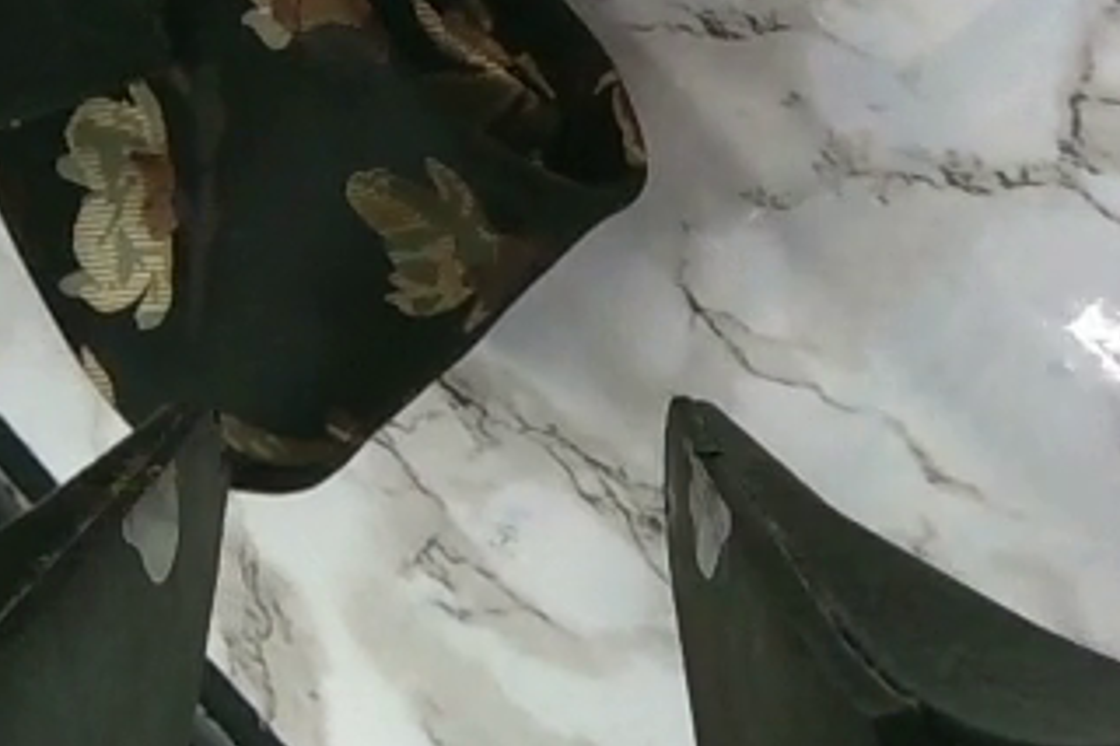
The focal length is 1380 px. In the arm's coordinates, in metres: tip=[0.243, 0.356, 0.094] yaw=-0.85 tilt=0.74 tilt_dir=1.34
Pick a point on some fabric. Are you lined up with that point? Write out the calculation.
Fabric: at (271, 232)
Spot straight below the gripper: (690, 246)
Gap right in the image ≈ -0.029 m
Gap up in the image ≈ 0.017 m
Image right, in the arm's axes = (cos(yaw), sin(yaw)) = (cos(-0.85), sin(-0.85)) = (0.660, -0.751)
Image up, in the arm's axes = (-sin(yaw), cos(yaw)) = (0.751, 0.660)
Move = gap right × image right + gap up × image up = -0.029 × (0.660, -0.751) + 0.017 × (0.751, 0.660) = (-0.006, 0.033) m
Target = tip + move = (0.243, 0.356) + (-0.006, 0.033) = (0.237, 0.389) m
Length of the move = √((-0.006)² + 0.033²) = 0.034 m
Lined up (within 0.02 m)? 0.034 ≥ 0.02, so no
